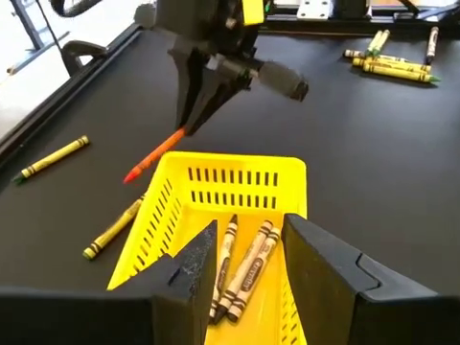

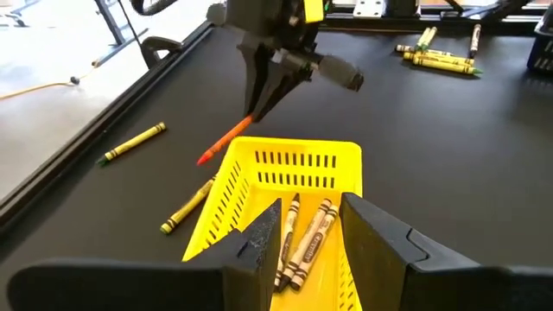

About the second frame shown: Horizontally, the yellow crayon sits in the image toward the left.
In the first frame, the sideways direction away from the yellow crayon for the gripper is right.
